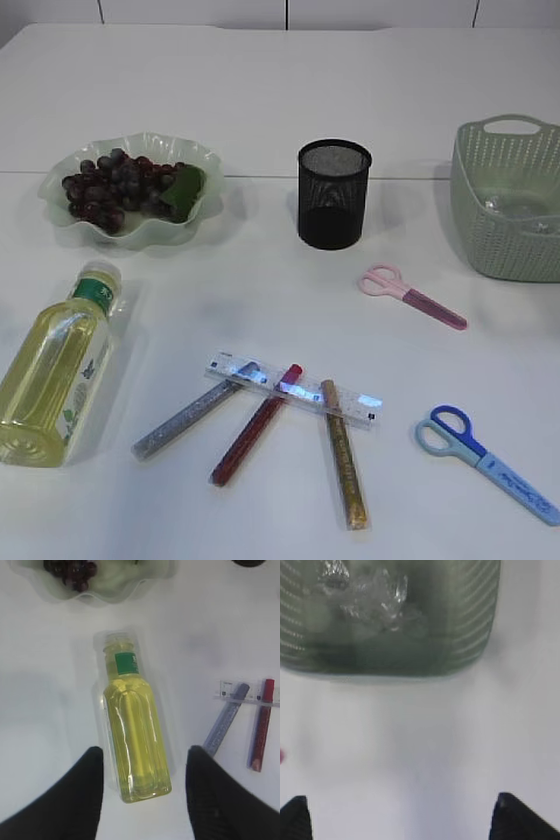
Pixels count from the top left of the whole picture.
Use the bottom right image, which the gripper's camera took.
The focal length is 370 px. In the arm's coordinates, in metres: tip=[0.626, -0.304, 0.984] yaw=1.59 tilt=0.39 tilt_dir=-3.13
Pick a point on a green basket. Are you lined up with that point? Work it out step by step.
Green basket: at (462, 635)
Spot straight below the gripper: (395, 749)
Error right in the image ≈ 0.052 m
Error up in the image ≈ 0.088 m
Image right, in the arm's axes = (cos(yaw), sin(yaw)) = (cos(1.59), sin(1.59)) = (-0.019, 1.000)
Image up, in the arm's axes = (-sin(yaw), cos(yaw)) = (-1.000, -0.019)
Move = error right × image right + error up × image up = 0.052 × (-0.019, 1.000) + 0.088 × (-1.000, -0.019) = (-0.089, 0.050) m
Goal = tip + move = (0.626, -0.304) + (-0.089, 0.050) = (0.537, -0.254) m
Distance to move = √((-0.089)² + 0.050²) = 0.102 m
Lined up (within 0.02 m)? 0.102 ≥ 0.02, so no
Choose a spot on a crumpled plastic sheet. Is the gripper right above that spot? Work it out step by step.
Crumpled plastic sheet: at (360, 591)
Spot straight below the gripper: (395, 749)
Error right in the image ≈ -0.028 m
Error up in the image ≈ 0.132 m
Image right, in the arm's axes = (cos(yaw), sin(yaw)) = (cos(1.59), sin(1.59)) = (-0.019, 1.000)
Image up, in the arm's axes = (-sin(yaw), cos(yaw)) = (-1.000, -0.019)
Move = error right × image right + error up × image up = -0.028 × (-0.019, 1.000) + 0.132 × (-1.000, -0.019) = (-0.131, -0.031) m
Goal = tip + move = (0.626, -0.304) + (-0.131, -0.031) = (0.495, -0.335) m
Distance to move = √((-0.131)² + (-0.031)²) = 0.135 m
Lined up (within 0.02 m)? 0.135 ≥ 0.02, so no
